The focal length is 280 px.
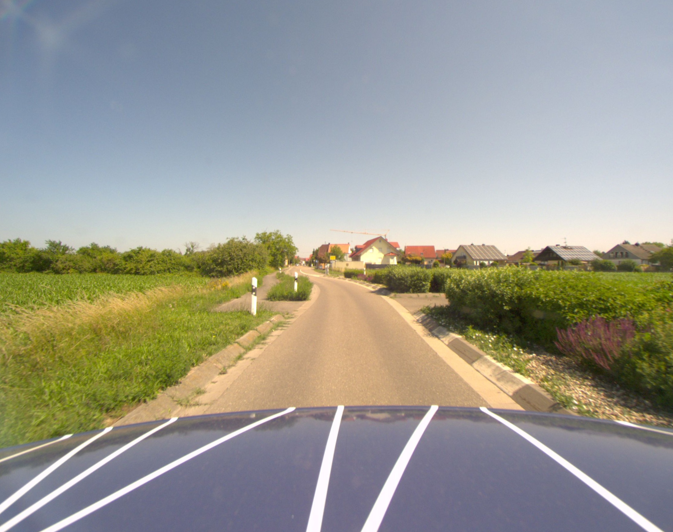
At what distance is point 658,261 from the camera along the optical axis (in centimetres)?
6480

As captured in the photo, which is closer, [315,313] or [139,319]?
[139,319]

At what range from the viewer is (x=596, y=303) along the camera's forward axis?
4.33 m

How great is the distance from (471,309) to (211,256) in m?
46.5

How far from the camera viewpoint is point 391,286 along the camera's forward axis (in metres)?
13.9

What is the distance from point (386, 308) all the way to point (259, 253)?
129ft

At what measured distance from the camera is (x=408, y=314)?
29.9ft

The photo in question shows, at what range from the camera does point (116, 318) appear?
592 cm

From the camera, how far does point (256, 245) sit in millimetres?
48586

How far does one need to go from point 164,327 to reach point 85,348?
2.03 m

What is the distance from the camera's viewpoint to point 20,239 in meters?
57.9

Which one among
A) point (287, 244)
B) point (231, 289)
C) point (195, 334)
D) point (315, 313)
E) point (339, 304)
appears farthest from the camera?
point (287, 244)

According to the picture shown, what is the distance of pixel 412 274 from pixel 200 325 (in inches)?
369

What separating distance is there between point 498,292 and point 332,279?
25176mm

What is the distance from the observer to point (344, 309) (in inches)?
407

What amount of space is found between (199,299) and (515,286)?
10.7m

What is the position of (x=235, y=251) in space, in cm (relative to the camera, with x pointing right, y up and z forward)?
(-1630, 232, 4504)

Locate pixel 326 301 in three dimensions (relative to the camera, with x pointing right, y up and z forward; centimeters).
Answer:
(-44, -163, 1280)

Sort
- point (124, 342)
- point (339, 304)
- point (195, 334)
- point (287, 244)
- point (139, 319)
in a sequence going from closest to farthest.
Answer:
point (124, 342)
point (195, 334)
point (139, 319)
point (339, 304)
point (287, 244)

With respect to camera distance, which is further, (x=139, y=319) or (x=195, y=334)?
(x=139, y=319)

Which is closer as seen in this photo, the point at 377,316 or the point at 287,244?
the point at 377,316

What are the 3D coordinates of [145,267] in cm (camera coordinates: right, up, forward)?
(-3292, -24, 4846)

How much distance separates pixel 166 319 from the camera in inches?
297
